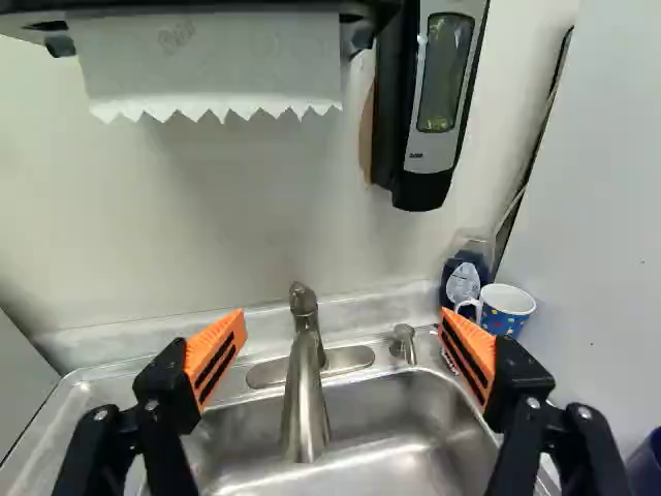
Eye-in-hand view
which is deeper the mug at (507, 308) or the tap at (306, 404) mug
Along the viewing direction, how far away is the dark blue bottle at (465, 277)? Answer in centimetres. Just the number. 49.9
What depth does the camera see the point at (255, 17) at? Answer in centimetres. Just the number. 17.6
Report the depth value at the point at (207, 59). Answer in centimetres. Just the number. 18.4
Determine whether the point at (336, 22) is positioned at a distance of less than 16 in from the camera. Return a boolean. true
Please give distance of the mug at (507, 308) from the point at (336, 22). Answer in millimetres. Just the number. 479
